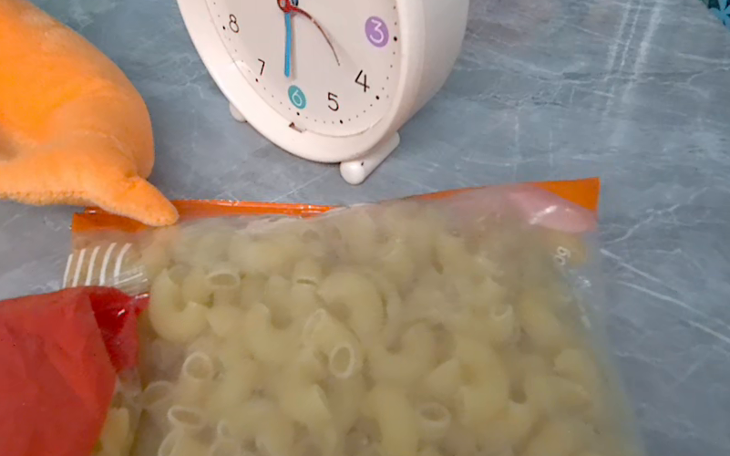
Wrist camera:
pixel column 43, row 307 camera range: 14.8 cm
sensor-to-pixel column 465, row 374 distance: 15.0 cm
pixel column 697, row 135 ↔ pixel column 43, row 307 distance: 26.8 cm
camera range to pixel column 697, row 135: 28.3 cm
depth to pixel column 256, row 447: 14.2 cm
viewer distance to pixel column 267, row 367: 15.4 cm
